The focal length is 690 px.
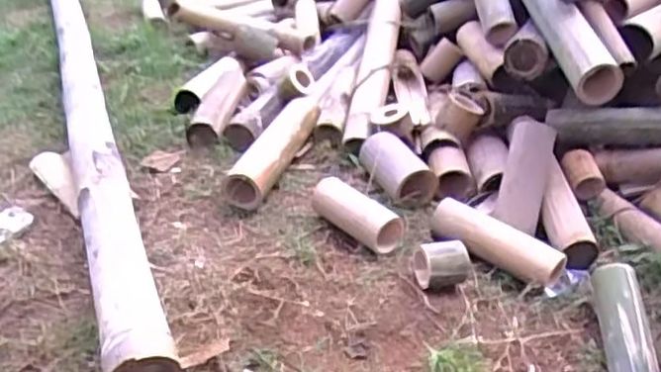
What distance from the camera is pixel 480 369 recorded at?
0.841m

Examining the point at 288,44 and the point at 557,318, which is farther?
the point at 288,44

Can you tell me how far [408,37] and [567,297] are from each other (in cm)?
73.6

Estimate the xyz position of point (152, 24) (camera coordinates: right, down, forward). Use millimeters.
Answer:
(-478, -435, 1857)

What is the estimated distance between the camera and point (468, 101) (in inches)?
48.36

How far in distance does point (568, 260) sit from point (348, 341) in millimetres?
340

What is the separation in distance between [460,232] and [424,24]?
0.656 m

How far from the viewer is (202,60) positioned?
5.358ft

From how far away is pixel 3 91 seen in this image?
1.455 metres

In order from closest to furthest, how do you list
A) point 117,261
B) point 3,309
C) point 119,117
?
point 117,261 → point 3,309 → point 119,117

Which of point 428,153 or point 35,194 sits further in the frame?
point 428,153

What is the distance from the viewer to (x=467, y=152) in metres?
1.189

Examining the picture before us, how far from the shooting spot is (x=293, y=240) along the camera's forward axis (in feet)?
3.334

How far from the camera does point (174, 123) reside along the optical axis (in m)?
1.316

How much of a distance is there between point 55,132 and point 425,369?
0.826 meters

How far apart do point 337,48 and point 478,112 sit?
0.466 meters

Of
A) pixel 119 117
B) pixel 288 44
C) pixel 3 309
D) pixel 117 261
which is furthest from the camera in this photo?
pixel 288 44

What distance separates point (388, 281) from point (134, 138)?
577 millimetres

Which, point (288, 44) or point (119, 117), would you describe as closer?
point (119, 117)

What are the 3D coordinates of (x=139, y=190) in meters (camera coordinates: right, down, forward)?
(-0.310, 0.007, 1.117)

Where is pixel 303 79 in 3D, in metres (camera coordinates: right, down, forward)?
(-0.055, -0.214, 1.387)

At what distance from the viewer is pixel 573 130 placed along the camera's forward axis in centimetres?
112.0

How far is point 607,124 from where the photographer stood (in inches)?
44.10
